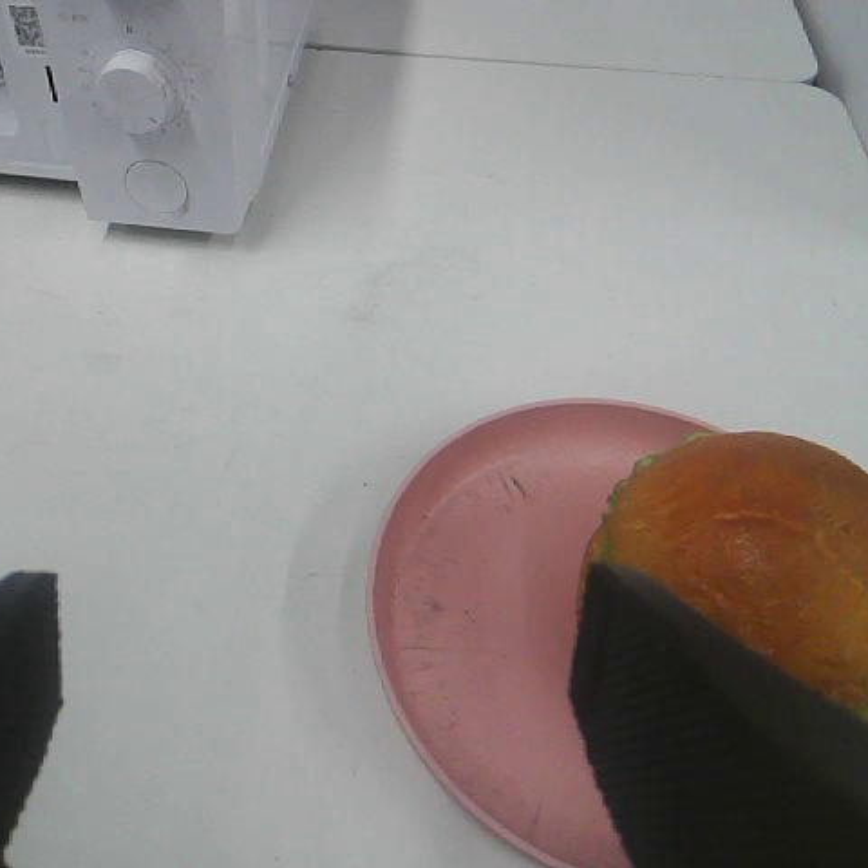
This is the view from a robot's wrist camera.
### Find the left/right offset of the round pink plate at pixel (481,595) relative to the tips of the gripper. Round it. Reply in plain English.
The left/right displacement of the round pink plate at pixel (481,595) relative to the tool tip is 7 cm to the right.

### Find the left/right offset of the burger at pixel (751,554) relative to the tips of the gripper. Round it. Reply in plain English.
The left/right displacement of the burger at pixel (751,554) relative to the tool tip is 14 cm to the right.

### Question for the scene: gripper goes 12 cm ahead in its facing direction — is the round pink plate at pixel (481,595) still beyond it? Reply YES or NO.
YES.

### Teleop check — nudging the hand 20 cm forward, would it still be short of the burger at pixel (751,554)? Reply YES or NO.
NO.

